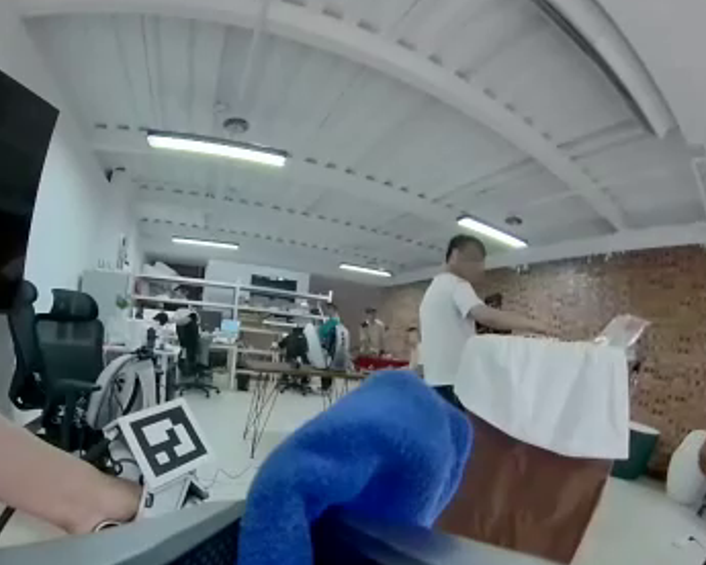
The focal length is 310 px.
As far as I can tell, the cloth @ (330, 471) is 0.08 meters from the camera.
The vector from pixel (528, 506) to the cloth @ (330, 471) has a length of 0.83 meters.
distance from pixel (244, 195) to pixel (262, 273) is roughly 1.17 meters
From where the picture was taken, pixel (528, 506) is about 0.60 meters away.
